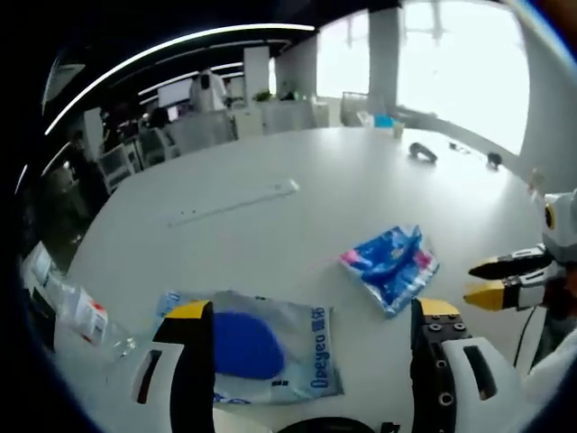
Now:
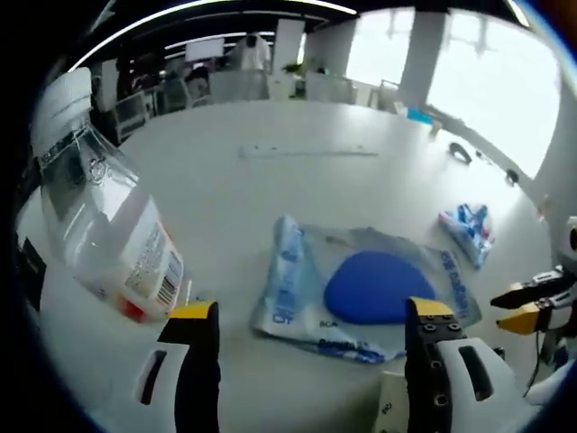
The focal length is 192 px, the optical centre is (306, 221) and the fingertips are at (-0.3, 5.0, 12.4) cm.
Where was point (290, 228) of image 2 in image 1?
[165, 296]
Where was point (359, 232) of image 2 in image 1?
[222, 294]
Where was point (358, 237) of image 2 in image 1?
[222, 299]
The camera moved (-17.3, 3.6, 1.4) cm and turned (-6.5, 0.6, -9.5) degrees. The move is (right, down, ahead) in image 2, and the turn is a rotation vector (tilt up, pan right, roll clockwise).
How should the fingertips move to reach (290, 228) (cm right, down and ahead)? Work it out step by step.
Match in image 1: (165, 296)
Lens distortion: too large to triangulate
Depth by eye ≈ 17.3 cm
Right of the camera = (x − centre x) × depth ÷ focal length = (290 − 306) × 17.3 ÷ 192 = -1.4 cm
Down from the camera = (y − centre y) × depth ÷ focal length = (228 − 221) × 17.3 ÷ 192 = 0.6 cm
Offset = (right, down, depth) − fingertips = (-1.4, 0.6, 17.3) − (-0.3, 5.0, 12.4) = (-1.1, -4.4, 4.9) cm
Would the fingertips close on that exact spot? no
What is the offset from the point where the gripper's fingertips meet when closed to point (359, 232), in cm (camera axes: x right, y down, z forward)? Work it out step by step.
Match in image 1: (222, 294)
Lens distortion: too large to triangulate
Depth by eye ≈ 19.9 cm
Right of the camera = (x − centre x) × depth ÷ focal length = (359 − 306) × 19.9 ÷ 192 = 5.5 cm
Down from the camera = (y − centre y) × depth ÷ focal length = (232 − 221) × 19.9 ÷ 192 = 1.1 cm
Offset = (right, down, depth) − fingertips = (5.5, 1.1, 19.9) − (-0.3, 5.0, 12.4) = (5.8, -3.9, 7.5) cm
Would the fingertips close on that exact spot? no
